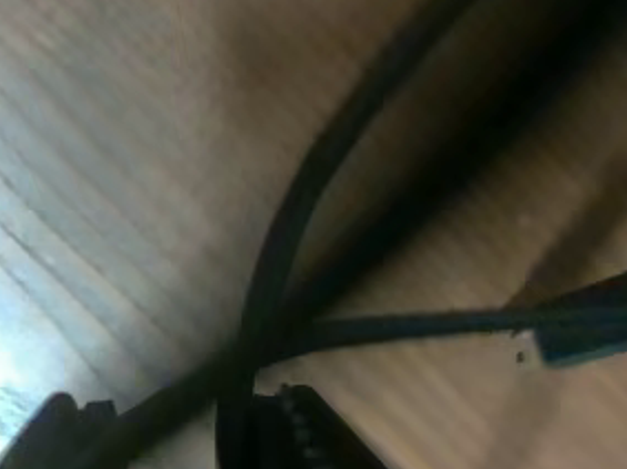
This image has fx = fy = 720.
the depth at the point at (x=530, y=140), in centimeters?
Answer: Looks like 17.9 cm.
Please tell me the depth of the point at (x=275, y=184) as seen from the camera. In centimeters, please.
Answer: Around 16.8 cm.
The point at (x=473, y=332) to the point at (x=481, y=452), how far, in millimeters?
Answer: It comes to 33 mm.
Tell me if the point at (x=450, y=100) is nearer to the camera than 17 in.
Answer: yes
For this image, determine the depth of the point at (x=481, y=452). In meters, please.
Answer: About 0.198 m.
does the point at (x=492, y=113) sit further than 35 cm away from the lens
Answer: no
